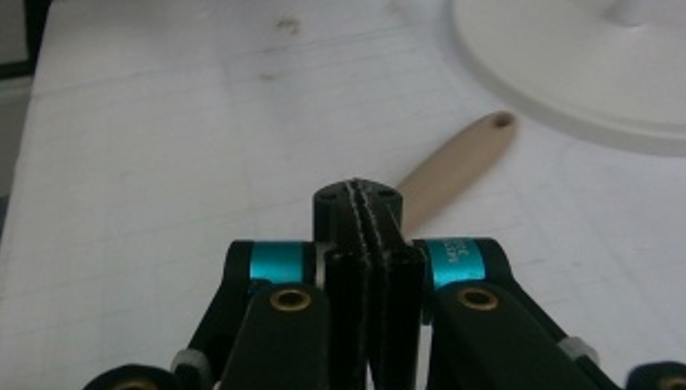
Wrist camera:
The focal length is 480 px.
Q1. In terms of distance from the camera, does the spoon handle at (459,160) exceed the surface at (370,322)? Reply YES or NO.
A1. YES

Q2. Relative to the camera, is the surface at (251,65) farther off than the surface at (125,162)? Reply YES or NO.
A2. YES

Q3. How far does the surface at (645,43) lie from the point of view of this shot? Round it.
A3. It's about 30 cm away.

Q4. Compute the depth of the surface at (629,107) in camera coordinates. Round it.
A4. The depth is 26 cm.

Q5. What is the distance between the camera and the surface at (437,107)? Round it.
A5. About 28 cm from the camera.

